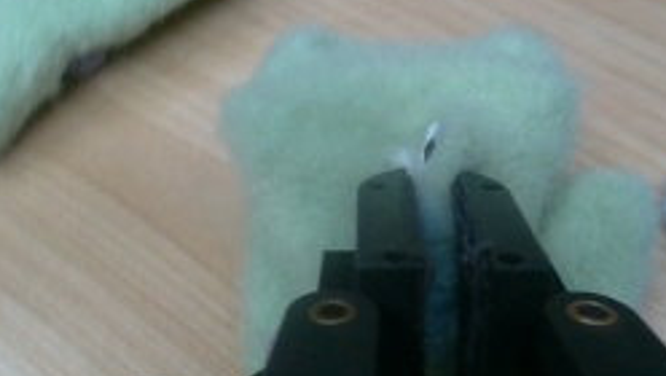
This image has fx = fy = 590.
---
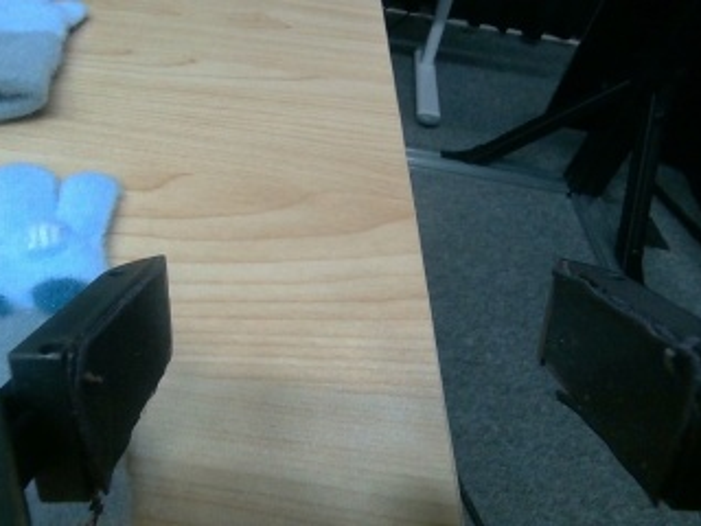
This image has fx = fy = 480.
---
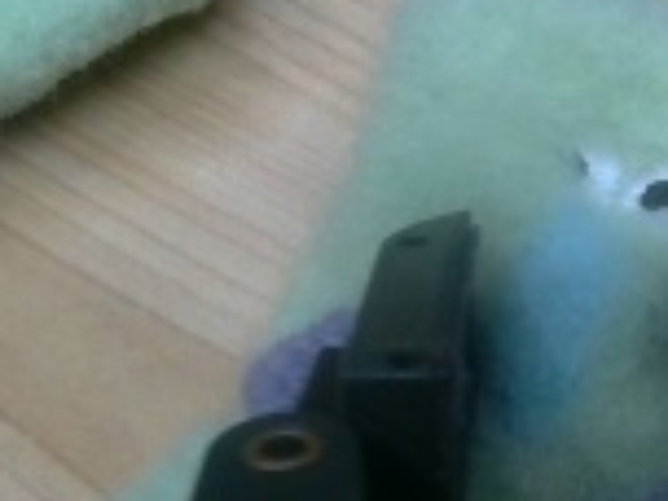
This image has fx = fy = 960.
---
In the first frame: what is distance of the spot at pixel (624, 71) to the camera ~14.1 cm
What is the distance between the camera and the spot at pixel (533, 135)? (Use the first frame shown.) ~9.0 cm
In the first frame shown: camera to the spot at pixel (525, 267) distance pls ~6.7 cm
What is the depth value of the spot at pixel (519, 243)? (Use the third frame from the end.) ~7.2 cm
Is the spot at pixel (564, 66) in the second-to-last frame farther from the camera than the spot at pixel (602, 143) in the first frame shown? Yes
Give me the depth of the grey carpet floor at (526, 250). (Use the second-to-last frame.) ~113.7 cm
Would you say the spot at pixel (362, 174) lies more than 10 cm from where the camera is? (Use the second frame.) Yes
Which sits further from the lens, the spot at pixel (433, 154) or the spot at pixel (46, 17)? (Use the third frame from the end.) The spot at pixel (46, 17)
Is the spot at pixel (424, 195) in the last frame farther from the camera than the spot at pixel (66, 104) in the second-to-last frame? No
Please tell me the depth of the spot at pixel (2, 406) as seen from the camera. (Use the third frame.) ~12.3 cm
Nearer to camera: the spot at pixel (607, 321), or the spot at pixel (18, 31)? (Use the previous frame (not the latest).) The spot at pixel (607, 321)
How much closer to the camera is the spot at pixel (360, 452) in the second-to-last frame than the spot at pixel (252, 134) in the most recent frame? 2.1 cm
